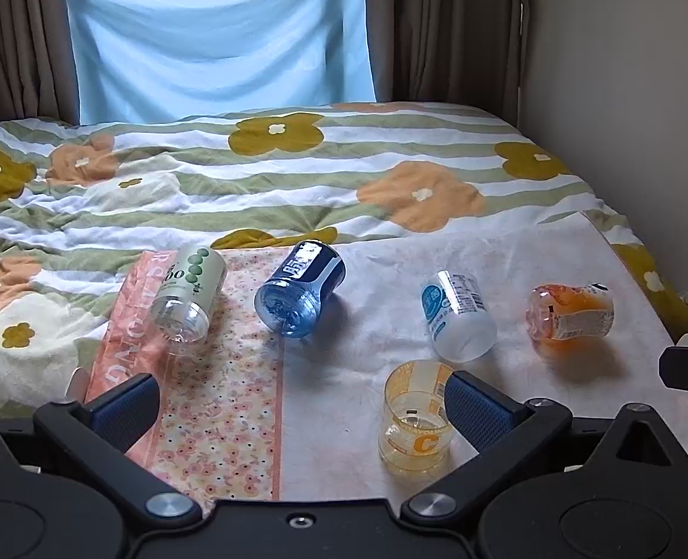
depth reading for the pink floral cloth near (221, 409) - 375 millimeters
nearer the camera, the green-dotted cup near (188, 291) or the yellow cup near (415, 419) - the yellow cup
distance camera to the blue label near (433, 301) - 421 millimeters
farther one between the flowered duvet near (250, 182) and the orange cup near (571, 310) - the flowered duvet
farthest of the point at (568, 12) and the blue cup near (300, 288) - the point at (568, 12)
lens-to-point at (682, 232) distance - 840 millimeters
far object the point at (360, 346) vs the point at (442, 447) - the point at (360, 346)
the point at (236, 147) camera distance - 1132 millimeters
